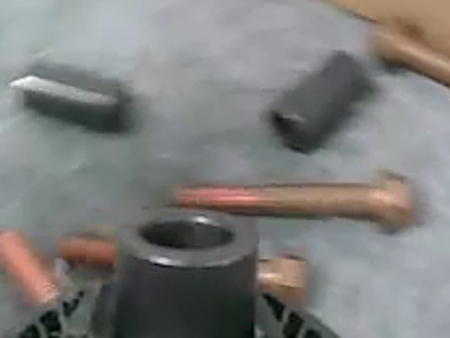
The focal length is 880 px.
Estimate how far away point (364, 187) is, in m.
0.274
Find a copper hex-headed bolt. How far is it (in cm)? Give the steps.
Location: (390, 203)
Opposite edges: (171, 202), (415, 202)
Span in pixels = 415 − 171 = 244 px
Actual span ≈ 7.5 cm
Distance from the camera = focal length × actual span ÷ span in pixels = 880 × 7.5 ÷ 244 = 27.0 cm
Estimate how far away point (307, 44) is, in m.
0.321
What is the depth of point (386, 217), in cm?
27.2
